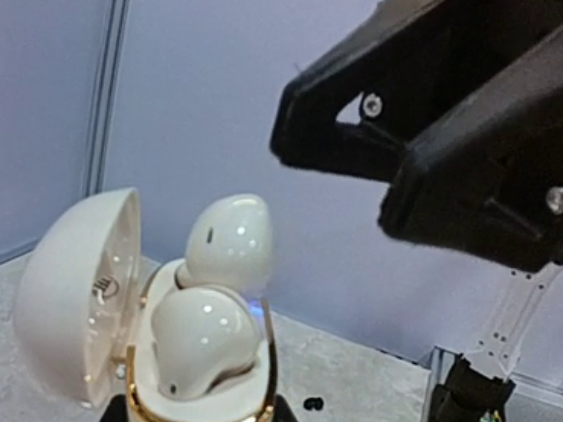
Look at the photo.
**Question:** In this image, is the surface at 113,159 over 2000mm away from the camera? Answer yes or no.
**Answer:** No.

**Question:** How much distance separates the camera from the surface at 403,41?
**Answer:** Approximately 107mm.

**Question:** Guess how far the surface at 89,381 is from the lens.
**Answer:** Approximately 70mm.

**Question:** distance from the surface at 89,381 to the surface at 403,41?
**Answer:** Approximately 90mm.

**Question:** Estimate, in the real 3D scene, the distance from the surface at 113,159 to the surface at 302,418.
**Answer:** Approximately 631mm.

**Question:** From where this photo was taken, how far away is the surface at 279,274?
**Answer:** Approximately 938mm.

